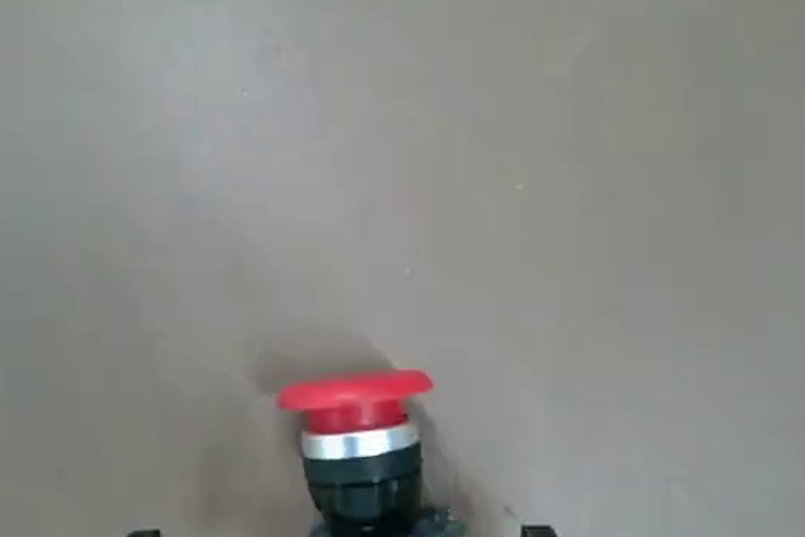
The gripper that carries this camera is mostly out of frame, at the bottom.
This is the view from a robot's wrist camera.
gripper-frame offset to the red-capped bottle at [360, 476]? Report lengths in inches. 0.2 to the right, 0.8 up, 0.6 back
